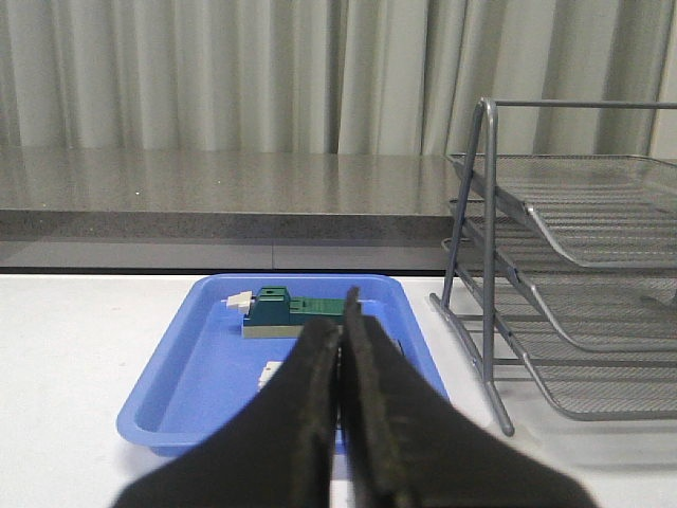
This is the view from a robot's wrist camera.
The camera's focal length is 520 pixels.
Relative to the camera, is pixel <420, 90> farther off than the blue tray located at <190, 370>? Write 1 for yes and 0 for no. 1
Check if pixel <629, 82> is closer to camera than pixel <12, 409>. Write 1 for yes and 0 for no. 0
the camera and pixel <315, 373> less than 0.053 metres apart? Write 1 for yes and 0 for no. 0
I'd like to know which is nearer the camera: pixel <28, 471> or pixel <505, 148>. Reply in plain English. Checking pixel <28, 471> against pixel <505, 148>, the one with less depth is pixel <28, 471>.
Estimate how far from the lens pixel <198, 114> is. Reply in plain English. The estimated depth of pixel <198, 114> from the camera is 1.250 metres.
Q: distance between the blue tray located at <190, 370> and pixel <28, 471>? Reply in plain English. Going straight from the blue tray located at <190, 370> to pixel <28, 471> covers 0.157 metres.
